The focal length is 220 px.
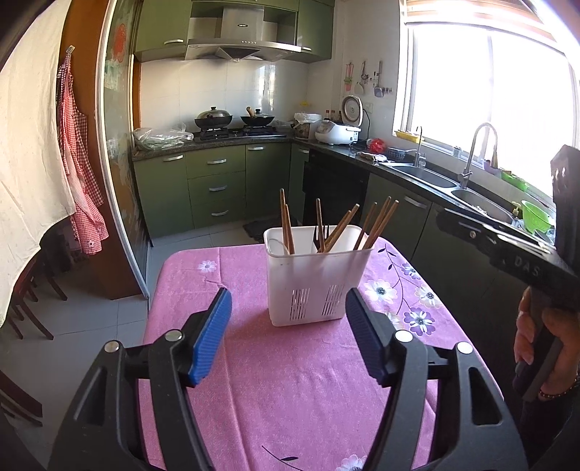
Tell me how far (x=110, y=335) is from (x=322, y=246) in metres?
1.38

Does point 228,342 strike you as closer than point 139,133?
Yes

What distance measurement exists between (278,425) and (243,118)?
2.00m

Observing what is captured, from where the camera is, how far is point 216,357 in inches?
11.55

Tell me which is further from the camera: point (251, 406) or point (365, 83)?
point (365, 83)

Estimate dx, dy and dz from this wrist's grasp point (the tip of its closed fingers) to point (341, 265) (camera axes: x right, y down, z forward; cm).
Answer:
(7.1, 0.2, 15.7)

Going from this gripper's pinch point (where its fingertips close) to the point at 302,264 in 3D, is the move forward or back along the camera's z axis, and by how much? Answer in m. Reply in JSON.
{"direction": "forward", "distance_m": 0.143}

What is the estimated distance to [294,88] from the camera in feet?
6.60

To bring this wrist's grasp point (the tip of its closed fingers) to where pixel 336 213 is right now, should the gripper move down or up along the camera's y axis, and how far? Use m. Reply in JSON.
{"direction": "up", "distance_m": 0.192}

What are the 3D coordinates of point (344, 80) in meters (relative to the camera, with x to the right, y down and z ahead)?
(0.531, -1.464, 1.653)

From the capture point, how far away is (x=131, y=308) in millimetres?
1107

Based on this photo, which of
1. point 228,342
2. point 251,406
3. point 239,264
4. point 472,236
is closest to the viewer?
point 472,236

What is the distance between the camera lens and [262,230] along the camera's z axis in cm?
194.1

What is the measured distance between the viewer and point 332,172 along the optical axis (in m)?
1.38

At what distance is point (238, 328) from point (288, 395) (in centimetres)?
14.1

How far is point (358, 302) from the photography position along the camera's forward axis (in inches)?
4.09

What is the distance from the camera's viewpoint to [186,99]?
5.246 ft

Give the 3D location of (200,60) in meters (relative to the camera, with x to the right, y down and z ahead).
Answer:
(-0.803, -1.621, 1.447)

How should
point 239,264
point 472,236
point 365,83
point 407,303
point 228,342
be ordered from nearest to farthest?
point 472,236, point 228,342, point 407,303, point 239,264, point 365,83

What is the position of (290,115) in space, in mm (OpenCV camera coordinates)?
(25, -1317, 2157)

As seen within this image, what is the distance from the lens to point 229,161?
1.62 metres

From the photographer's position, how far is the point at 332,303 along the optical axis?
1.102 ft

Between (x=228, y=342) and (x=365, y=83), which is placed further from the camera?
(x=365, y=83)

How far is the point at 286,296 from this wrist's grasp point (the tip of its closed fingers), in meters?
0.18

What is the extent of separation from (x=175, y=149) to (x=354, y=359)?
5.334ft

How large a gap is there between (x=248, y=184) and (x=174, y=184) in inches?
23.72

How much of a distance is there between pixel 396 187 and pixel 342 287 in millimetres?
853
